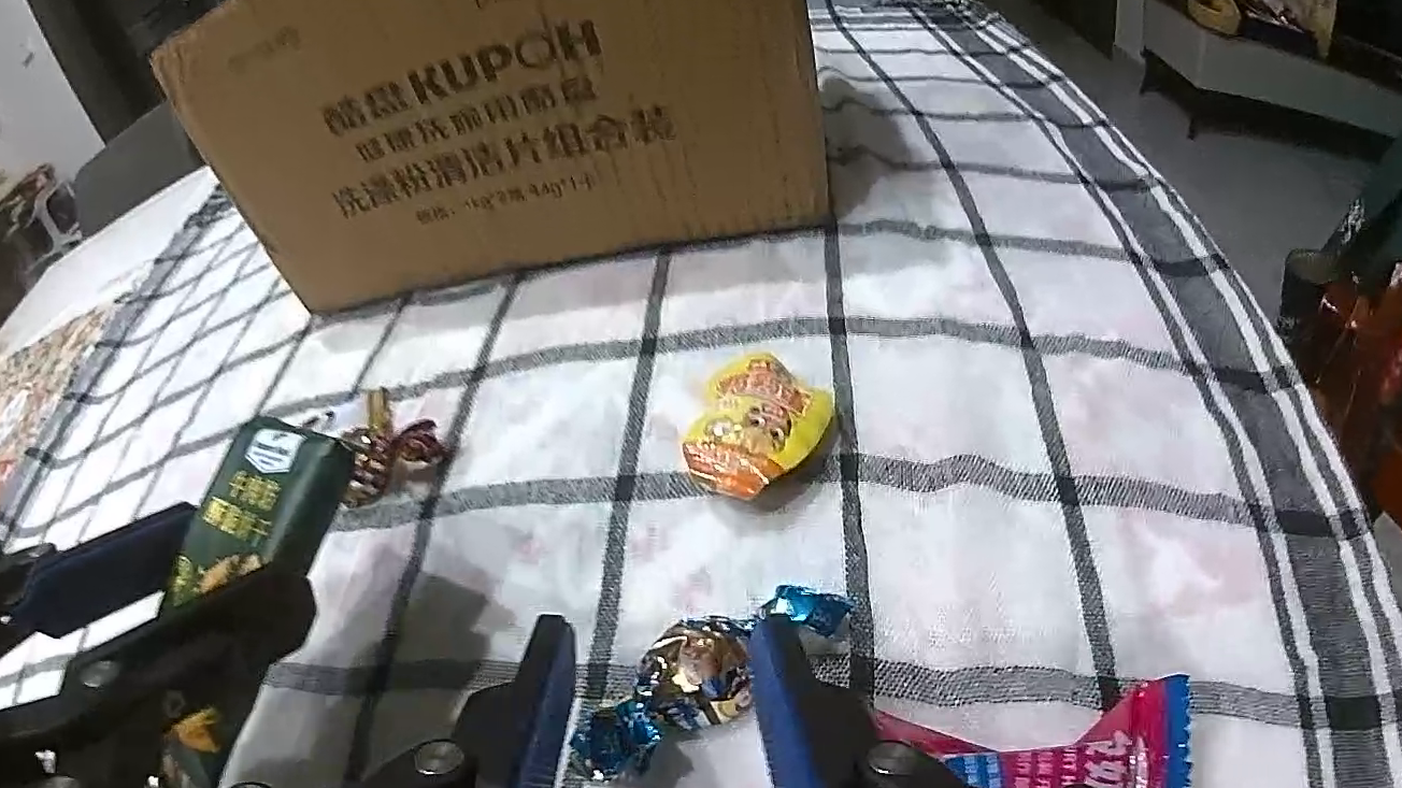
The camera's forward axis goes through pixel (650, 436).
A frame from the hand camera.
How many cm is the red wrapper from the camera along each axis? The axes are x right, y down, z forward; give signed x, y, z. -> [7.9, 5.0, 8.2]
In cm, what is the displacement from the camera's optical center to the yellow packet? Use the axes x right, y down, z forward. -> [2.4, -0.9, 16.0]
